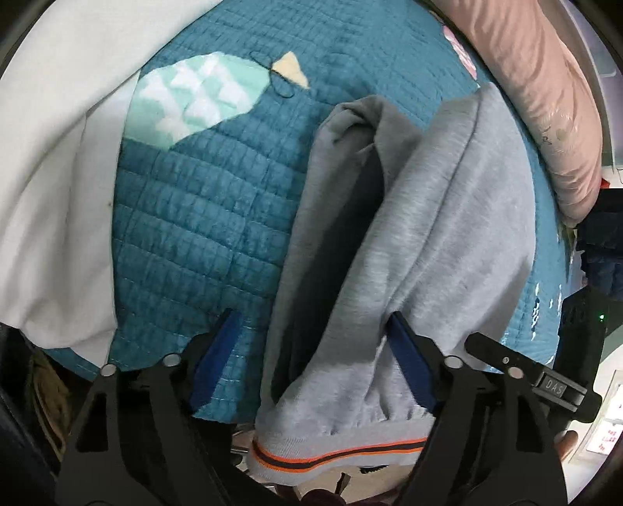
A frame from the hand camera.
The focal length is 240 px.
Check whether the distance from the camera to point (145, 343) is below 7 centimeters. Reply YES or NO.

NO

Distance of point (331, 386) from the lens, in centimetres?

Roughly 11.5 centimeters from the viewpoint.

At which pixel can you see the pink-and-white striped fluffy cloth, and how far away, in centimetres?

I can't answer that: there isn't a pink-and-white striped fluffy cloth in the photo.

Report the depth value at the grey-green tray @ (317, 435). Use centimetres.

I'd need a view that shows the grey-green tray, and this one doesn't.

Locate a teal quilt with one point.

(202, 233)

Is the grey sweatshirt @ (439, 241) further back in the scene than point (335, 276)? Reply YES or NO.

NO

